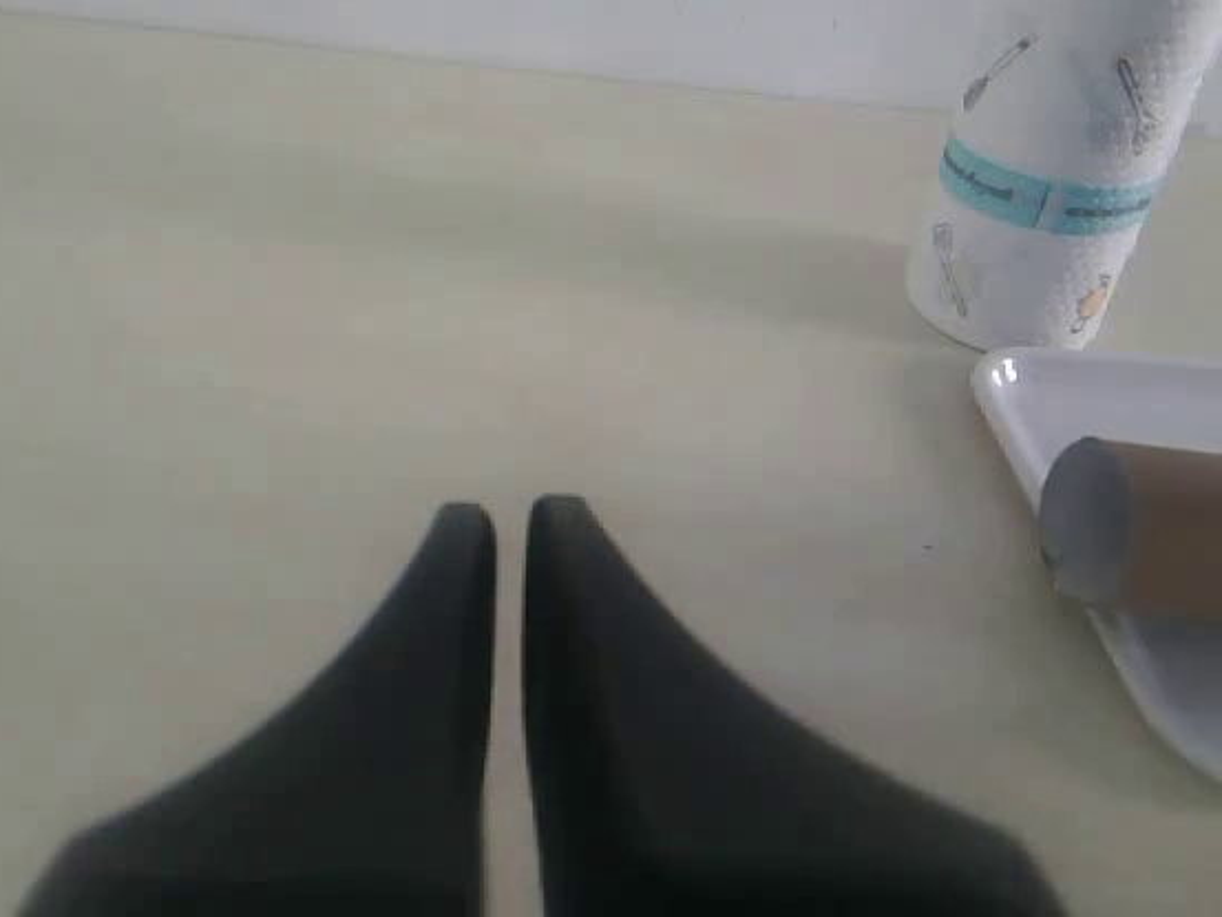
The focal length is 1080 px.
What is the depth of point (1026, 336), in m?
0.432
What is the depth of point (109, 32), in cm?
63.5
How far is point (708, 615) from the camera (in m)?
0.314
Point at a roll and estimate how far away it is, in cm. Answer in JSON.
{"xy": [1066, 102], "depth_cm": 39.1}
